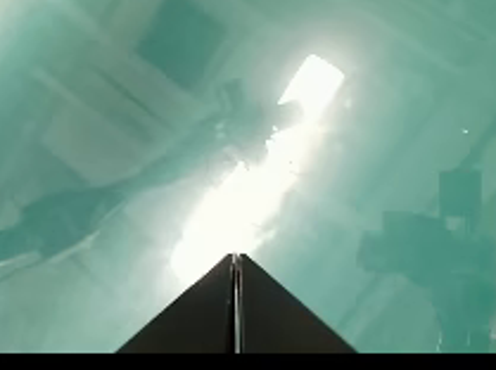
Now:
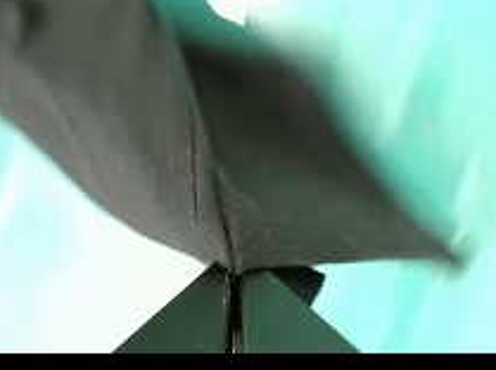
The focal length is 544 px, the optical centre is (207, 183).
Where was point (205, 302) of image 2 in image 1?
on the gripper
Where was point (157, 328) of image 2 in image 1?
on the gripper
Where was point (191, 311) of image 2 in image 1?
on the gripper
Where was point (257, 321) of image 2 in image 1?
on the gripper
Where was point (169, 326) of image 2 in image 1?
on the gripper
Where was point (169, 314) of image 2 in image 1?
on the gripper
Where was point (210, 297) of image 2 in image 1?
on the gripper
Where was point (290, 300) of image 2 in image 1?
on the gripper
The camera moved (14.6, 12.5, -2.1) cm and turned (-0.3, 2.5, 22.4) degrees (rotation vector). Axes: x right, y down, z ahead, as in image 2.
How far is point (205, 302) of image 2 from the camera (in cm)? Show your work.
In image 1: it moves with the camera, so can't triangulate
Depth by eye ≈ 12.9 cm
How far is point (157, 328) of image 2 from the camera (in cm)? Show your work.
In image 1: it moves with the camera, so can't triangulate
Depth by eye ≈ 11.7 cm
